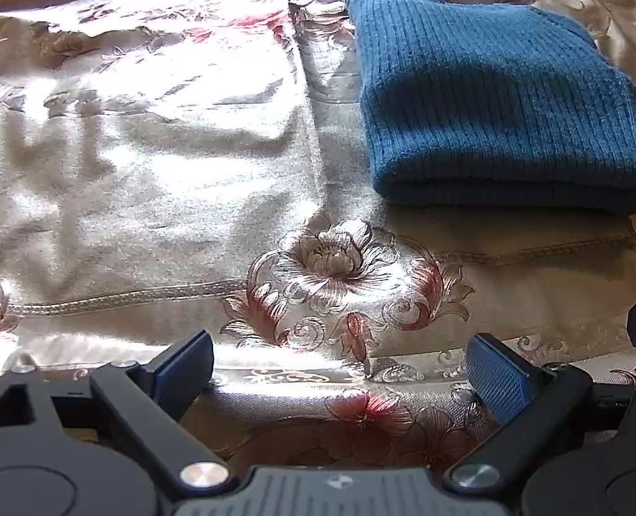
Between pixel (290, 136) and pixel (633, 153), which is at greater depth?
Pixel (290, 136)
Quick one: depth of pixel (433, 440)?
About 0.144 meters
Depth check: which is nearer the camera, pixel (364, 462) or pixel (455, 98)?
Pixel (364, 462)
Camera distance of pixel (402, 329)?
About 0.181 meters
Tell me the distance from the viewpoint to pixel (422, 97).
About 0.226 meters
